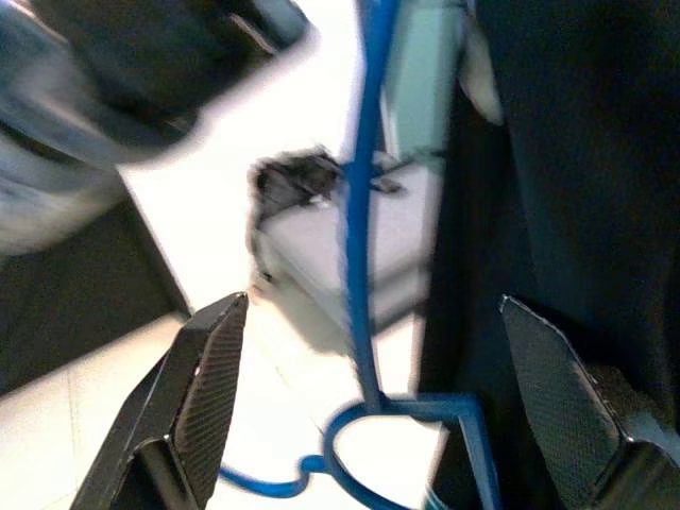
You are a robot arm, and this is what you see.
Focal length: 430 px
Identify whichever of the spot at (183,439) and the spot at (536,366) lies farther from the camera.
The spot at (536,366).
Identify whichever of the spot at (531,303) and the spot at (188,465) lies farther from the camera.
The spot at (531,303).
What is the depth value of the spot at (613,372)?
Approx. 2.9 inches.
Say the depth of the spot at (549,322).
Approx. 3.4 inches.
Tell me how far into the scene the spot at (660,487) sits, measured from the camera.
Approx. 2.7 inches.
